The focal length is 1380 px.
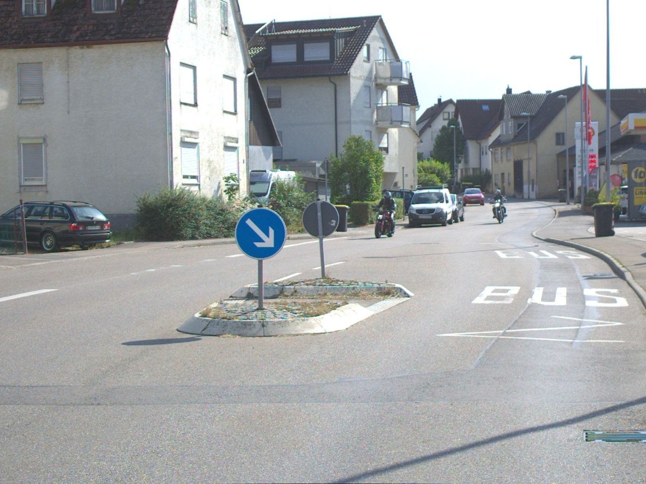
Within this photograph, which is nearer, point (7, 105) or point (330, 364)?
point (330, 364)

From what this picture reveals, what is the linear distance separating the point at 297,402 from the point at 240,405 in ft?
1.48

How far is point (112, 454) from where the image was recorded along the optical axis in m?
8.56

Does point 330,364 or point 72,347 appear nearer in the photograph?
point 330,364

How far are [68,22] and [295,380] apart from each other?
37.7 m

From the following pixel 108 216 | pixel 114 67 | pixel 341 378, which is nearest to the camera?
pixel 341 378

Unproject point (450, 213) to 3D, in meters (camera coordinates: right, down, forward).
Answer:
(5.95, -1.30, 64.32)

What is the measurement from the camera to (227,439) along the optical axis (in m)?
9.05

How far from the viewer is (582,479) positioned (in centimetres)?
779

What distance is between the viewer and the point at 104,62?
4686 centimetres

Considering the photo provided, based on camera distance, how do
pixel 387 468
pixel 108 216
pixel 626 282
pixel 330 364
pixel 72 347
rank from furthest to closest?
pixel 108 216
pixel 626 282
pixel 72 347
pixel 330 364
pixel 387 468

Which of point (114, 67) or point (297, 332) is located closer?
point (297, 332)

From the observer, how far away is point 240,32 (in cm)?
5335

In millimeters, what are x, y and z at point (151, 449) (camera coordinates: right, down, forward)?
(-1074, 1293, 8679)

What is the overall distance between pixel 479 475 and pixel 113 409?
3537 millimetres

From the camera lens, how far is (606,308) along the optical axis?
65.4 ft

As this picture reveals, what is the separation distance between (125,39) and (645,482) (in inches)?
1584

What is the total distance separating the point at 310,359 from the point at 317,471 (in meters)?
5.39

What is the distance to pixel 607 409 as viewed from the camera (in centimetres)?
1038

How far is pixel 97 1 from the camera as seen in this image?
47.9 metres

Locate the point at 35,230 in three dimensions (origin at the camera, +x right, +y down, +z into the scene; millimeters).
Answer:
(-8640, -359, 41580)

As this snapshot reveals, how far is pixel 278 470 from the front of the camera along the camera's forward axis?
316 inches

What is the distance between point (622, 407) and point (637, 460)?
7.08 ft
